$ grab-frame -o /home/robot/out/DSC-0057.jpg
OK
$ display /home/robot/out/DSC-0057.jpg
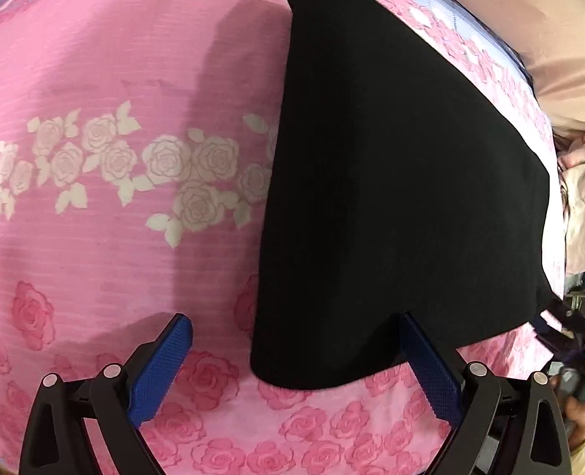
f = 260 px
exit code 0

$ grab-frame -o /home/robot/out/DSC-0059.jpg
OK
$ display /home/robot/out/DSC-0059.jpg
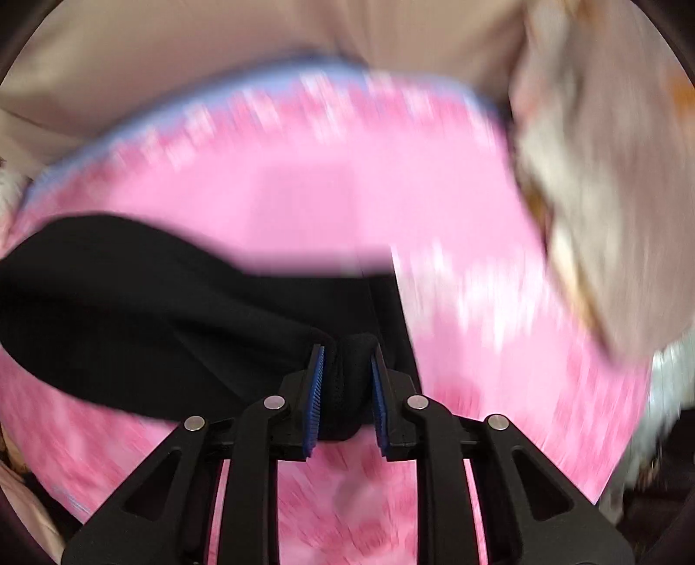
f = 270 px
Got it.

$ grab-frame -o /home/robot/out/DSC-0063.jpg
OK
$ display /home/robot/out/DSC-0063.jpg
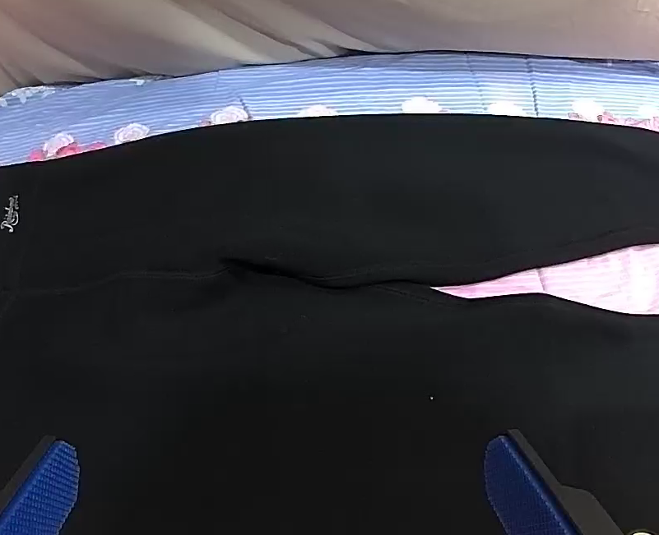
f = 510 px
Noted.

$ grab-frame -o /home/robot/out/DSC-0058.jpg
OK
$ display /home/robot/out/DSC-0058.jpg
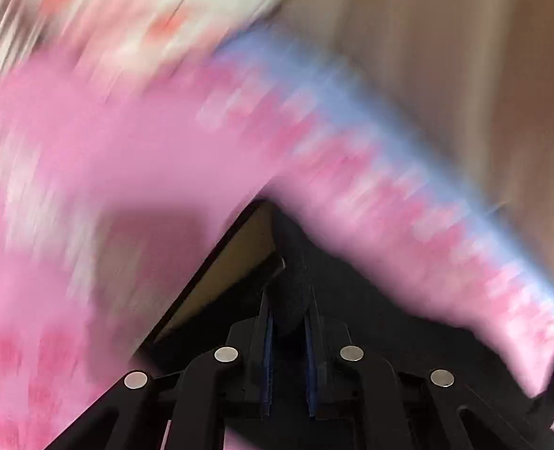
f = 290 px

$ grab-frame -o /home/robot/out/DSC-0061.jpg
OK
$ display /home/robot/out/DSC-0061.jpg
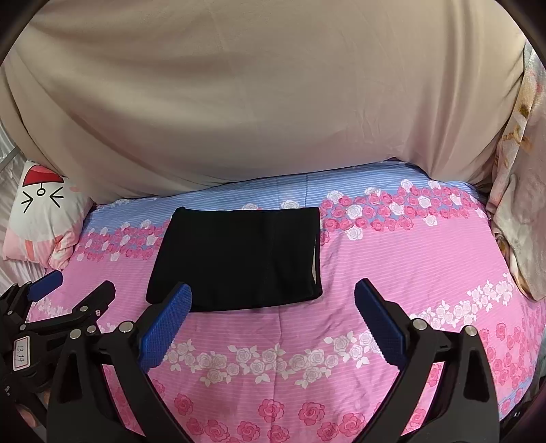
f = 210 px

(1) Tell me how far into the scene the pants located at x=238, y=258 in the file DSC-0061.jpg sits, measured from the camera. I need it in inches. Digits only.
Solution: 14.8
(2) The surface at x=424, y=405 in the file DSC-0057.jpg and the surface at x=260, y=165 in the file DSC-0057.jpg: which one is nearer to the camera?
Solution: surface at x=260, y=165 in the file DSC-0057.jpg
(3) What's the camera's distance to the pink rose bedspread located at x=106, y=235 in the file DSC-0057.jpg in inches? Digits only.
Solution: 4.0
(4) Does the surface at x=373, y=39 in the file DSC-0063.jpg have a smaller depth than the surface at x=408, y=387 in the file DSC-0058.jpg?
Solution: no
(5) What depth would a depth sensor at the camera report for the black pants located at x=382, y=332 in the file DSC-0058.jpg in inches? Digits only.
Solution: 10.4
